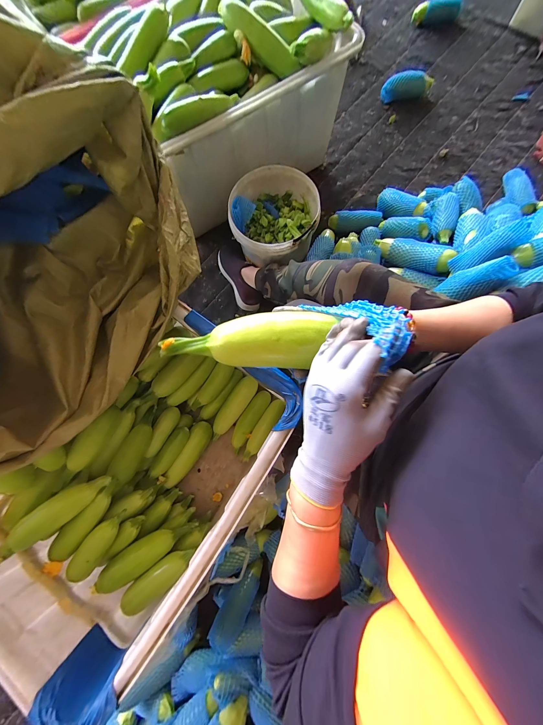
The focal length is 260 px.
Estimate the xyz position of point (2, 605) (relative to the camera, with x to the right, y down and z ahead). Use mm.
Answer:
(-510, 460, 491)

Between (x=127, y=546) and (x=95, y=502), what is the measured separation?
0.448 ft

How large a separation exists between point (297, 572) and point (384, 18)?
2.00 meters

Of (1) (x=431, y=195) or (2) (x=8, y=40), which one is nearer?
(2) (x=8, y=40)

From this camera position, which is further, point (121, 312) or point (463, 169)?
point (463, 169)

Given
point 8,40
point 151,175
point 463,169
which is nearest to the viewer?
point 8,40

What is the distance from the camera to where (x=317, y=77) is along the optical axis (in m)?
0.68

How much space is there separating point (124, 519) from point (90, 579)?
15.1 centimetres

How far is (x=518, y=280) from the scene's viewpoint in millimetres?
588

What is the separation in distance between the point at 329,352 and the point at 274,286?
19.09 inches

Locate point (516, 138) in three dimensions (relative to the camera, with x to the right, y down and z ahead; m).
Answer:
(0.930, -0.848, 0.982)

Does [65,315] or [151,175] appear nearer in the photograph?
[151,175]

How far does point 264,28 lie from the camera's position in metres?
0.64

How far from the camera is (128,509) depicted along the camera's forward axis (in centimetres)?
65.8

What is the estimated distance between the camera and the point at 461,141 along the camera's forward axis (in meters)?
0.97

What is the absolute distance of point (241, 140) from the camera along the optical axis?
28.93 inches

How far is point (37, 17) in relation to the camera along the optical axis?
771 mm

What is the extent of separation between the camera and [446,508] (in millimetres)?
205

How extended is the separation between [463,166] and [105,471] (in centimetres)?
155.7

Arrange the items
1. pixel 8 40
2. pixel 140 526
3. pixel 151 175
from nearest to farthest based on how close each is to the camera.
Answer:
pixel 8 40 < pixel 151 175 < pixel 140 526

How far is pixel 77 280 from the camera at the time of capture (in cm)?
53.0

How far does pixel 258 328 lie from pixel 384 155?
110.9 cm

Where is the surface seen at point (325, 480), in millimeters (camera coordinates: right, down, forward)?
(52, 113, 247)
